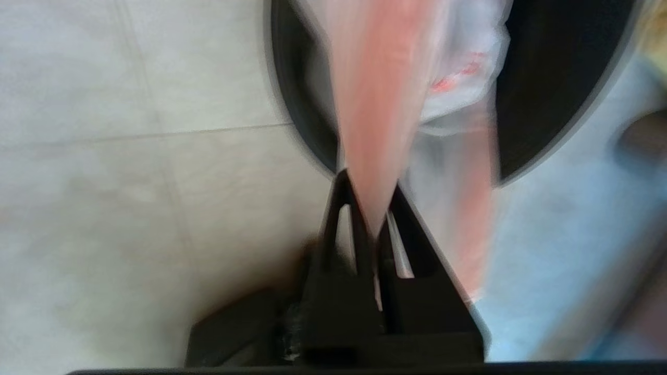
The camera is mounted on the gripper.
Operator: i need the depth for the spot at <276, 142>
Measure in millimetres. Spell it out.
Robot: five hundred seven millimetres
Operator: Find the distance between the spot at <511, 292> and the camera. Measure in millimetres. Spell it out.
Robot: eight hundred fifty-seven millimetres
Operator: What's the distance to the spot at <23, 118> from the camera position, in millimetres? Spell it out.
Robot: four hundred eighteen millimetres
